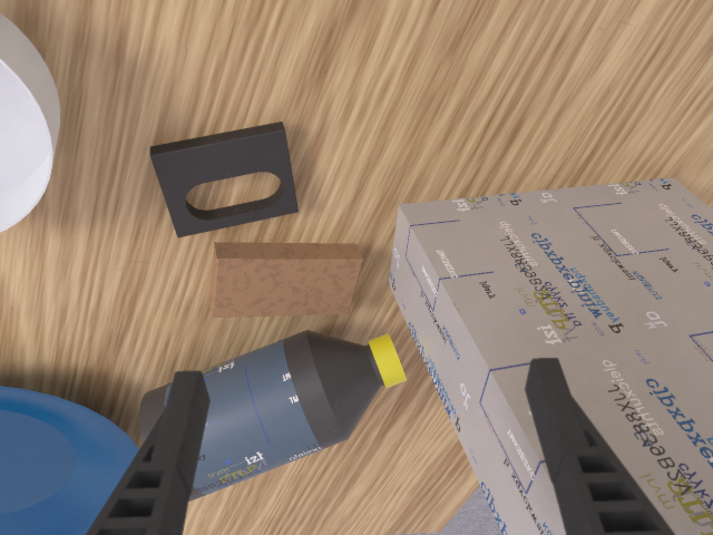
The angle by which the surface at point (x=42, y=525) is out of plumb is 64 degrees.
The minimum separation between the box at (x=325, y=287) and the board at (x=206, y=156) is 0.013 m.
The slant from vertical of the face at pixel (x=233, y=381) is 2 degrees.
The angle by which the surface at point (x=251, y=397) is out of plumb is 24 degrees.
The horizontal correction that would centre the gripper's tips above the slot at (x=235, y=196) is 0.056 m.
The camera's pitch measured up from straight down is 43 degrees.
